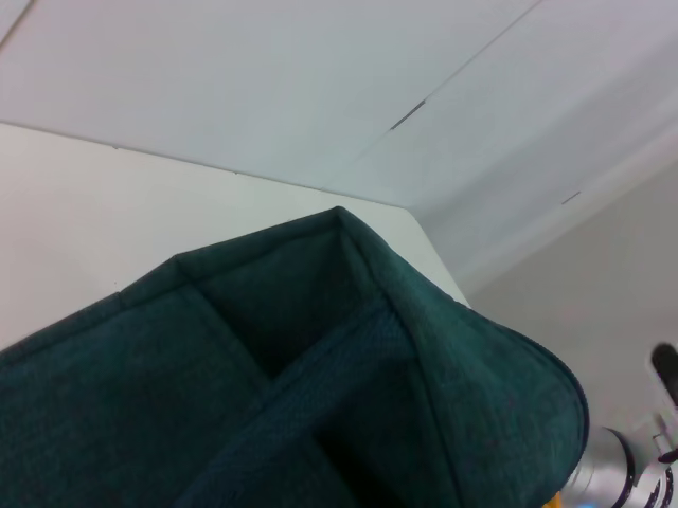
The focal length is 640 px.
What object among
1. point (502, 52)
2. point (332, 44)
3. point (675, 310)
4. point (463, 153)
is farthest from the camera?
point (675, 310)

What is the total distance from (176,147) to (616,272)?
108.1 centimetres

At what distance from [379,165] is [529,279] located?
2.669 feet

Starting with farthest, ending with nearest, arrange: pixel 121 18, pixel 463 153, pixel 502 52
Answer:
pixel 463 153, pixel 502 52, pixel 121 18

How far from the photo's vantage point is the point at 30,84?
0.366 meters

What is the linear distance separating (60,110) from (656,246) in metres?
1.194

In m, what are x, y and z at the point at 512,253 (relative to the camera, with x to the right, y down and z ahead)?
(0.354, -0.006, 1.270)

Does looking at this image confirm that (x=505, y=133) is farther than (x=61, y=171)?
Yes

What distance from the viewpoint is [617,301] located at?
1.312 metres

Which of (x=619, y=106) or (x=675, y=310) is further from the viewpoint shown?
(x=675, y=310)

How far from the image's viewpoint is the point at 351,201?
0.721m

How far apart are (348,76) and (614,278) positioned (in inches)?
39.57

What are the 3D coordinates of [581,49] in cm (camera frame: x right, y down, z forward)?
(24.3, -20.2, 63.5)

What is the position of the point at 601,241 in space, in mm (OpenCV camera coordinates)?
(545, -29, 1318)

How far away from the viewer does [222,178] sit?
53.5cm

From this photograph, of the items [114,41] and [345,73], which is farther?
[345,73]

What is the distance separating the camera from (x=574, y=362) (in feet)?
4.426

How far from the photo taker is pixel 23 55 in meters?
0.347

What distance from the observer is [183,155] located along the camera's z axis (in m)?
0.498

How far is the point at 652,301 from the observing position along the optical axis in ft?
4.233

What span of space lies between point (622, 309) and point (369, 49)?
1037mm

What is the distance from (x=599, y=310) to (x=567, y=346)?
0.098 meters

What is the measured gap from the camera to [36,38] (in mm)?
340
